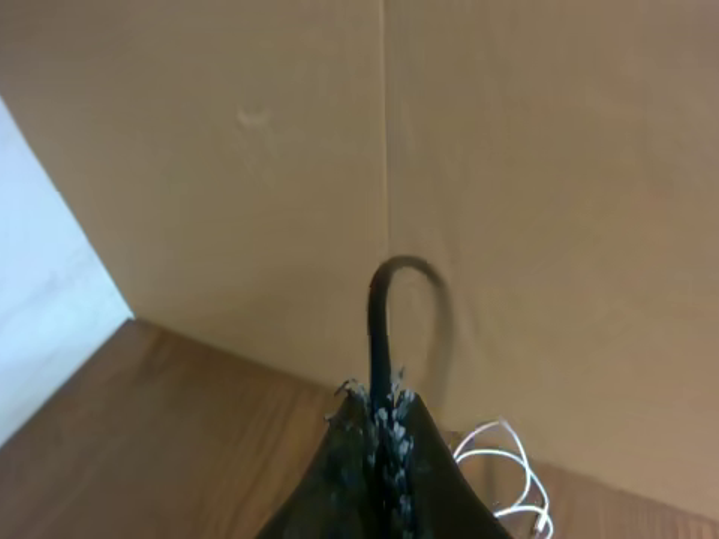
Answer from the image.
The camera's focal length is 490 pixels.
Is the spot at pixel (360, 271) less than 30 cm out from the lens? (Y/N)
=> N
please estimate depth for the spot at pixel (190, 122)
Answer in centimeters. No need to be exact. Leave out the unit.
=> 41
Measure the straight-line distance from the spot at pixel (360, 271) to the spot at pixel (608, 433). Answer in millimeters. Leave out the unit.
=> 289
